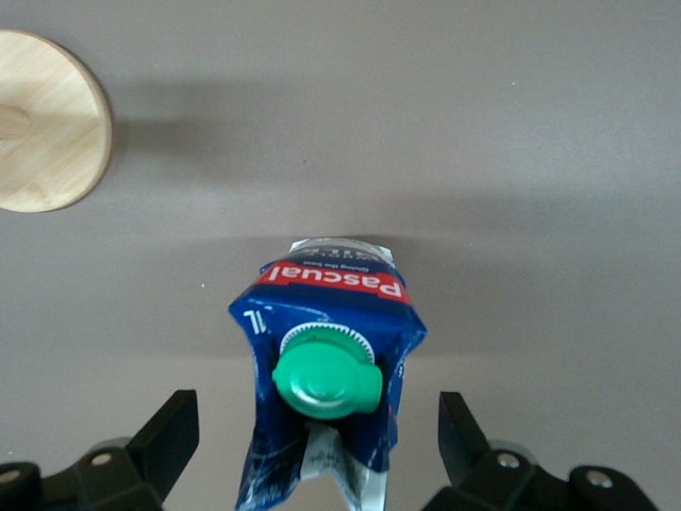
**sideways offset the green cap vs gripper**
right 0.4 centimeters

**Estimate the distance between the camera and the green cap.**
13.2 centimeters

